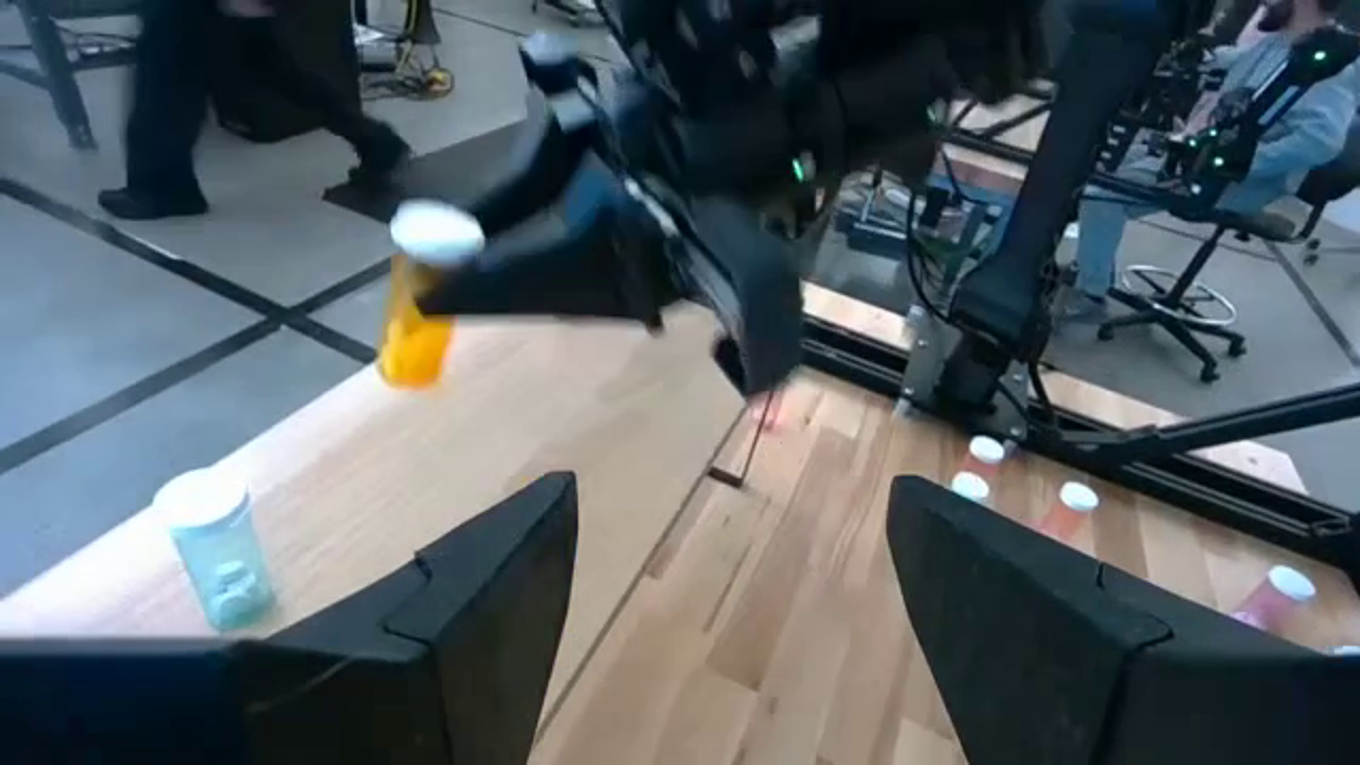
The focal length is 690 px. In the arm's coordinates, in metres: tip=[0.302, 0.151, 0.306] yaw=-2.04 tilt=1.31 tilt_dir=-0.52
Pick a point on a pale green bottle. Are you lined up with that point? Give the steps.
Pale green bottle: at (219, 557)
Spot straight below the gripper: below the image
Gap right in the image ≈ -0.152 m
Gap up in the image ≈ 0.080 m
Image right, in the arm's axes = (cos(yaw), sin(yaw)) = (cos(-2.04), sin(-2.04)) = (-0.452, -0.892)
Image up, in the arm's axes = (-sin(yaw), cos(yaw)) = (0.892, -0.452)
Move = gap right · image right + gap up · image up = -0.152 · (-0.452, -0.892) + 0.080 · (0.892, -0.452) = (0.140, 0.099) m
Goal = tip + move = (0.302, 0.151) + (0.140, 0.099) = (0.442, 0.250) m
Length of the move = √(0.140² + 0.099²) = 0.171 m
Lined up (within 0.02 m)? 0.171 ≥ 0.02, so no
